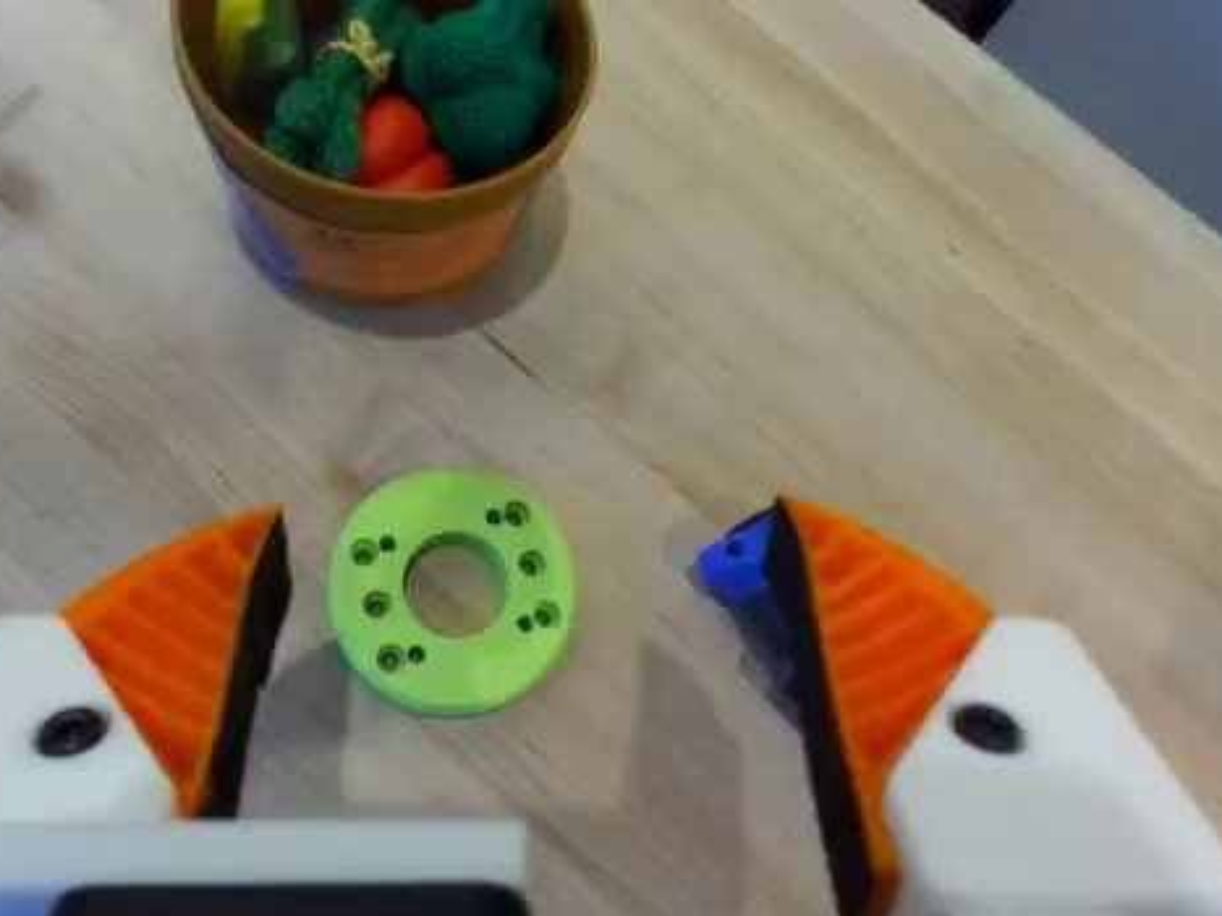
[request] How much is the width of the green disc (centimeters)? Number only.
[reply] 8.7
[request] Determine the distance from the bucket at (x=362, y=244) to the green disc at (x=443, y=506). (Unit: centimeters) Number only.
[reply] 9.6
